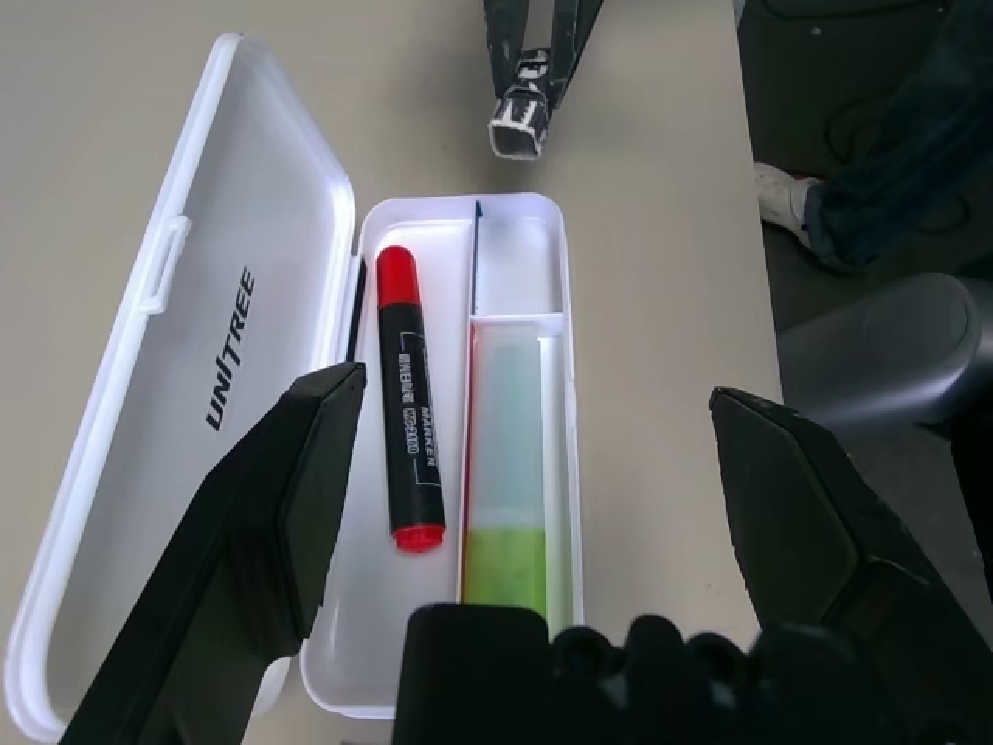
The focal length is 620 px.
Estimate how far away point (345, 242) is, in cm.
25.0
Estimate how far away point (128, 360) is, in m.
0.145
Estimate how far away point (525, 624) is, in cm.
6.3
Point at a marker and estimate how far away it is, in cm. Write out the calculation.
Position in the image: (408, 412)
Endpoints: (384, 400), (430, 397)
Span in pixels = √((430 - 384)² + (400 - 397)²) = 46 px
Real span ≈ 1.7 cm
Depth = focal length · real span / span in pixels = 620 · 1.7 / 46 = 22.9 cm
